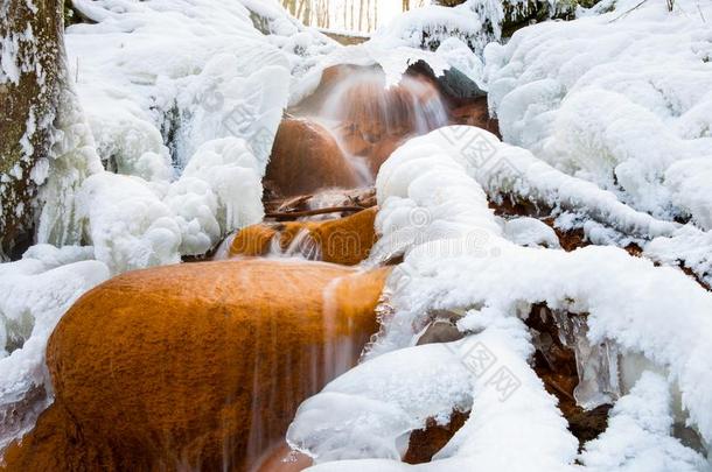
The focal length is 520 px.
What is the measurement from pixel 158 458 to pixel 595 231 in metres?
2.68

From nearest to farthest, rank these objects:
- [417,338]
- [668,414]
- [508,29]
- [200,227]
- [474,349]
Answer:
1. [668,414]
2. [474,349]
3. [417,338]
4. [200,227]
5. [508,29]

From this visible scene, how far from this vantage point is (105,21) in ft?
23.2

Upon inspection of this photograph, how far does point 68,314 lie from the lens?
8.78ft

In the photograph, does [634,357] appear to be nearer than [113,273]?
Yes

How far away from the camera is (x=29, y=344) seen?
2.85 metres

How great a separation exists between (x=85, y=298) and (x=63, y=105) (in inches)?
75.9

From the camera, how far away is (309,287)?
2834 mm

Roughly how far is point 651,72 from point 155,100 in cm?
476

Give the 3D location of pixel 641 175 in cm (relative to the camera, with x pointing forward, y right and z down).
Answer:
(317, 173, -37)

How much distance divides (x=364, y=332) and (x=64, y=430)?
165 cm

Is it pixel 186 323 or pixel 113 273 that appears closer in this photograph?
pixel 186 323

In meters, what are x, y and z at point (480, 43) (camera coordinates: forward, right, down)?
(8.91, 2.12, -3.29)

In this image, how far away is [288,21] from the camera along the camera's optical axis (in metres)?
9.64

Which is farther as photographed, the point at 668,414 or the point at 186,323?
the point at 186,323

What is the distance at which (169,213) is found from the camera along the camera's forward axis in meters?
3.83

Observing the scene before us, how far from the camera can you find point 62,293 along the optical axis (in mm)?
3074

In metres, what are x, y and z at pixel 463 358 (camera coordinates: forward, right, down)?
(1.81, 0.38, 0.43)

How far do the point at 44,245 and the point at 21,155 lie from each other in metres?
0.63

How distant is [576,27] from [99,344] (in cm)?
564

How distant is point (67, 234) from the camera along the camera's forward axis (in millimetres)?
3768

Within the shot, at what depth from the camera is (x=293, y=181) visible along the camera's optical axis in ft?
20.4

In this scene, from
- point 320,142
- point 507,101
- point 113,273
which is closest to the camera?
point 113,273
